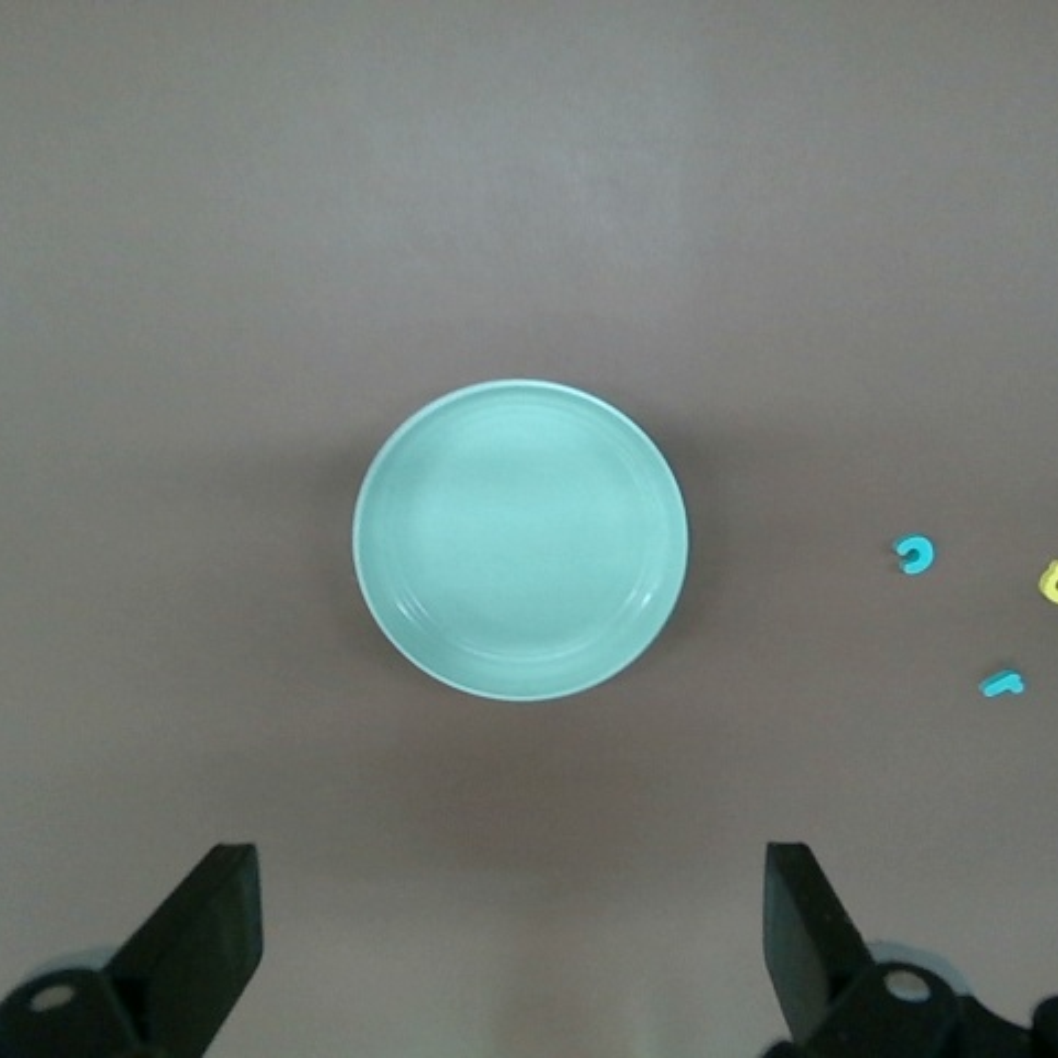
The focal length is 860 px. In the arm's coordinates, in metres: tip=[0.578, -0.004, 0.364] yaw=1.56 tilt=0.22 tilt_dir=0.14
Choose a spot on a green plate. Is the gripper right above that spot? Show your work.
Green plate: at (521, 538)
Going straight down, the gripper lands at: (529, 460)
Error right in the image ≈ -0.006 m
Error up in the image ≈ -0.049 m
Image right, in the arm's axes = (cos(yaw), sin(yaw)) = (cos(1.56), sin(1.56)) = (0.011, 1.000)
Image up, in the arm's axes = (-sin(yaw), cos(yaw)) = (-1.000, 0.011)
Move = error right * image right + error up * image up = -0.006 * (0.011, 1.000) + (-0.049) * (-1.000, 0.011) = (0.049, -0.007) m
Target = tip + move = (0.578, -0.004) + (0.049, -0.007) = (0.627, -0.011) m
Distance to move = sqrt(0.049^2 + (-0.007)^2) = 0.049 m
Lined up (within 0.02 m)? 0.049 >= 0.02, so no
